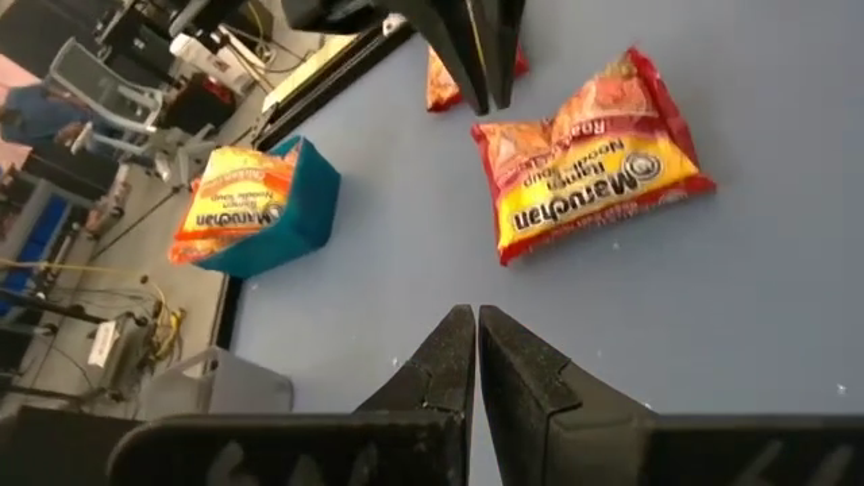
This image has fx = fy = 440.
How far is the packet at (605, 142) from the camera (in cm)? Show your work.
Physical span ≈ 12.5 cm
Opposite edges: (489, 184), (680, 116)
Apparent span = √((680 − 489)² + (184 − 116)²) = 203 px
Depth = focal length × physical span ÷ apparent span = 440 × 12.5 ÷ 203 = 27.1 cm
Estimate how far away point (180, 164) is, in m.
3.547
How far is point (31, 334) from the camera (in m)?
3.719
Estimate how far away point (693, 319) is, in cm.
23.1
